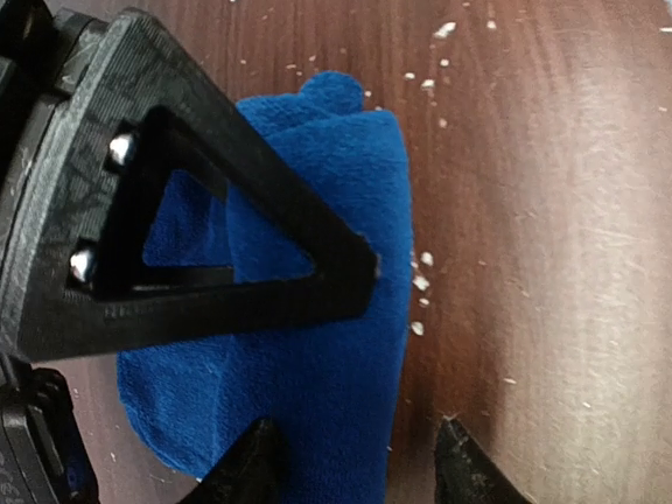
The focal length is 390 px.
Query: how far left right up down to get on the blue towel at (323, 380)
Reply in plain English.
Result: Aiming the tool tip at the blue towel without moving forward requires 0.8 cm to the left and 1.0 cm up.
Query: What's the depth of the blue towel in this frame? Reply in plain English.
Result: Measured from the camera, the blue towel is 10.0 cm away.
